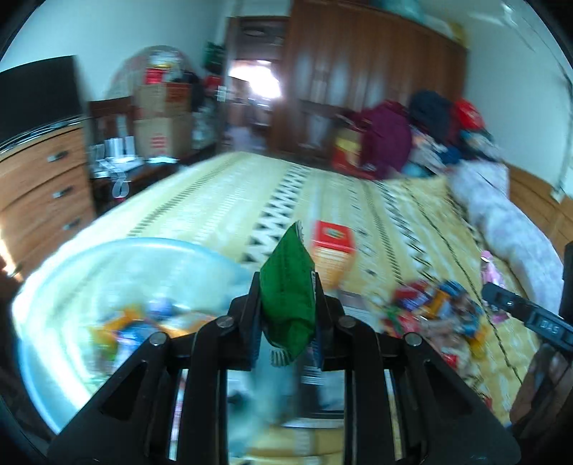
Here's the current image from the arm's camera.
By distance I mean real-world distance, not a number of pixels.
Distance between pixel <349, 321> and pixel <385, 248> please
=> Approximately 0.668 m.
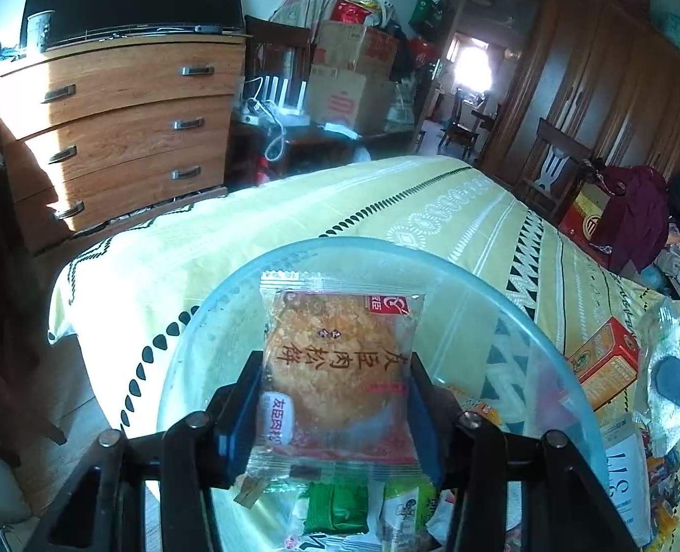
Distance between pixel <189, 105> and pixel <377, 35> please
=> Approximately 1.050 m.
